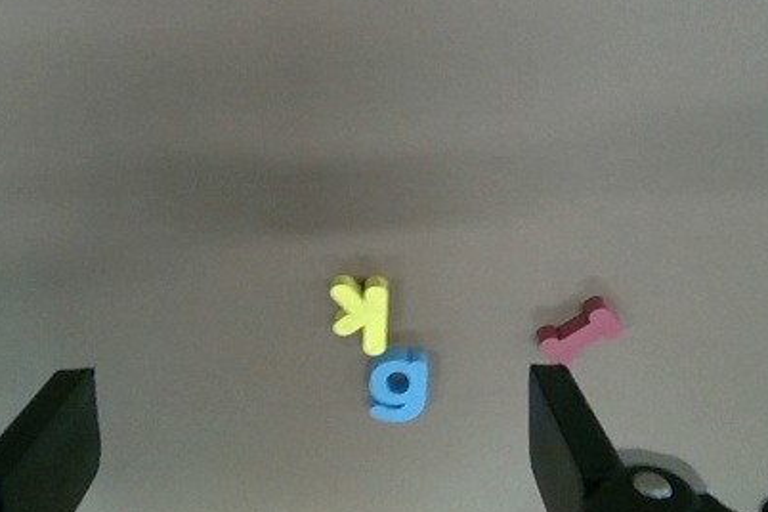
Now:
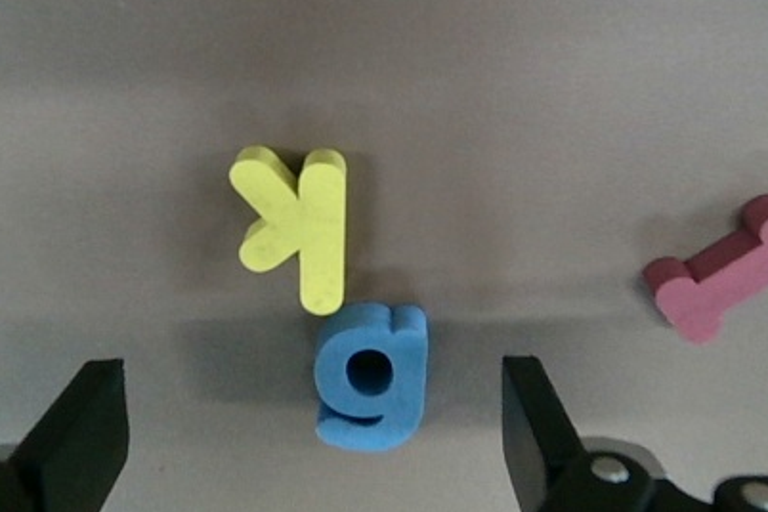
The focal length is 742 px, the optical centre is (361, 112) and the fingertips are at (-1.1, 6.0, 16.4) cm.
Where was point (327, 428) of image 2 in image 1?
[375, 410]
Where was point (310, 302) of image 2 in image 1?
[368, 350]
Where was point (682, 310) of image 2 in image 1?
[553, 353]
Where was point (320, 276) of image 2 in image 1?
[374, 337]
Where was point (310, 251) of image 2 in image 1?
[370, 325]
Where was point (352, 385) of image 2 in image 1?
[389, 389]
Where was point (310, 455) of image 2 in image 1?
[364, 424]
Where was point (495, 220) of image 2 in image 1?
[459, 308]
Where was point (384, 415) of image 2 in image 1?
[405, 404]
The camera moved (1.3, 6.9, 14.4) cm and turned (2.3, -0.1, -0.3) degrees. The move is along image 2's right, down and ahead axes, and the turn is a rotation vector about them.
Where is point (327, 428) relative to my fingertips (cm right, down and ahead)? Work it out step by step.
In image 1: (375, 410)
Lens distortion: small
Without the rotation = (375, 410) rotated by (-2.3, 0.1, 0.3) degrees = (375, 445)
Parallax in x = 375 - 327 = 48 px
Pixels from centre = 375 - 361 = 14 px
Depth = (focal length × move right - pixels from centre × move ahead) / parallax = (742 × 1.3 - 14 × 14.4) / 48 = (964.6 - 201.6) / 48 = 763 / 48 = 15.9 cm
Right of the camera = (x - centre x) × depth / focal length = (327 - 361) × 15.9 / 742 = -0.7 cm
Down from the camera = (y - centre y) × depth / focal length = (428 - 112) × 15.9 / 742 = 6.8 cm
Offset = (right, down, depth) - fingertips = (-0.7, 6.8, 15.9) - (-1.1, 6.0, 16.4) = (0.4, 0.8, -0.5) cm
Between the fingers? yes
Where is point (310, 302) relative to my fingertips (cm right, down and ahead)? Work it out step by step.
In image 1: (368, 350)
Lens distortion: small
Without the rotation = (368, 350) rotated by (-2.3, 0.1, 0.3) degrees = (368, 383)
Parallax in y = 383 - 302 = 81 px
Pixels from centre = 383 - 112 = 271 px
Depth = (focal length × move down - pixels from centre × move ahead) / parallax = (742 × 6.9 - 271 × 14.4) / 81 = (5119.8 - 3902.4) / 81 = 1217.4 / 81 = 15.0 cm
Right of the camera = (x - centre x) × depth / focal length = (310 - 361) × 15.0 / 742 = -1.0 cm
Down from the camera = (y - centre y) × depth / focal length = (302 - 112) × 15.0 / 742 = 3.8 cm
Offset = (right, down, depth) - fingertips = (-1.0, 3.8, 15.0) - (-1.1, 6.0, 16.4) = (0.1, -2.2, -1.4) cm
Between the fingers? no
